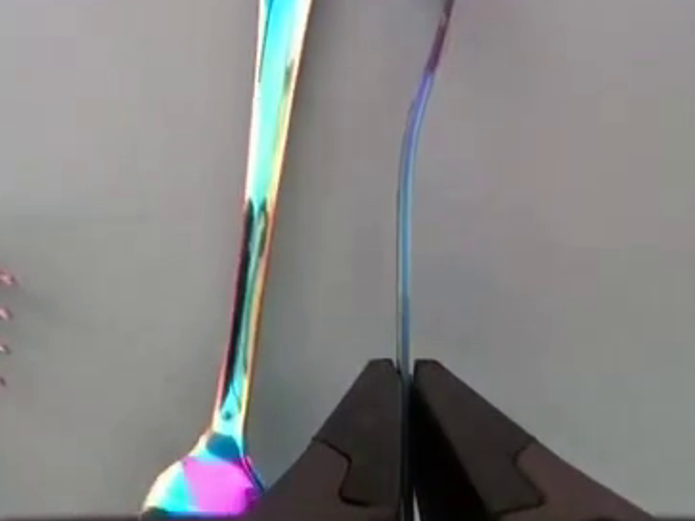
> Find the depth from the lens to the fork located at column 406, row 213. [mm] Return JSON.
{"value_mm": 128}
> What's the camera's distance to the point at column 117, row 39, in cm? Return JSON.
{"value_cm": 13.3}
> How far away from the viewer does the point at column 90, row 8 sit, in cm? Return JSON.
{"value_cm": 13.4}
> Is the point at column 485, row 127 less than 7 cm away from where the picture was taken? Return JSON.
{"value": false}
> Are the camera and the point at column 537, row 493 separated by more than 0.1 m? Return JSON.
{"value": false}
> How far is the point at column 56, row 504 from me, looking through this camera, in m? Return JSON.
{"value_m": 0.135}
